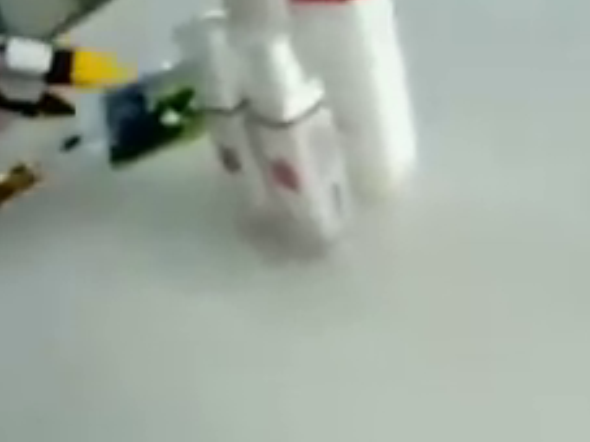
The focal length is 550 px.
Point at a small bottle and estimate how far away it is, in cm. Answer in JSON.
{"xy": [289, 120], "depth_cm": 22.5}
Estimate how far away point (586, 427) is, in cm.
17.0
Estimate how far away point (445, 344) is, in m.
0.22
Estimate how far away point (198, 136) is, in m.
0.41
